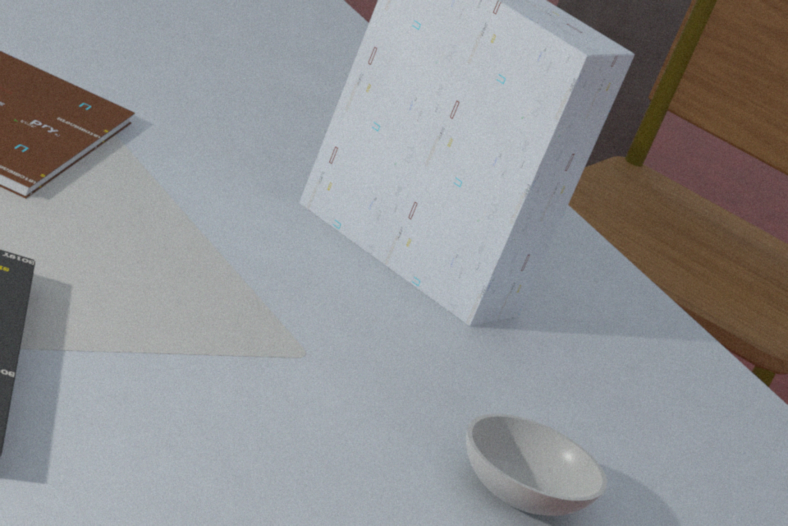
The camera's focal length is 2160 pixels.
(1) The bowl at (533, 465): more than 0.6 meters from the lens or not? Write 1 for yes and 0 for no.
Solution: 1
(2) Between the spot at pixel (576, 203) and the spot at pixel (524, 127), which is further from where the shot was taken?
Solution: The spot at pixel (576, 203)
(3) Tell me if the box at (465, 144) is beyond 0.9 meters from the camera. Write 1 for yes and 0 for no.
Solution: 1
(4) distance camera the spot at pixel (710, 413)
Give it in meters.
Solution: Approximately 1.51 meters
